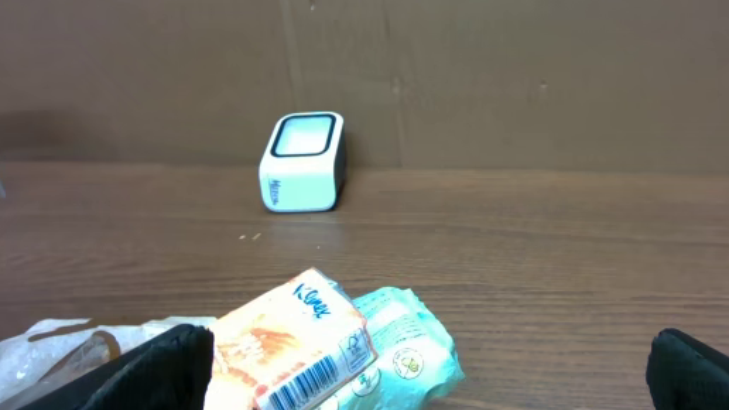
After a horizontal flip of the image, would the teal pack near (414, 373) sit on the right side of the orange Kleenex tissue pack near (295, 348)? no
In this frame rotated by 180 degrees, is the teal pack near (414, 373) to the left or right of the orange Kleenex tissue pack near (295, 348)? left
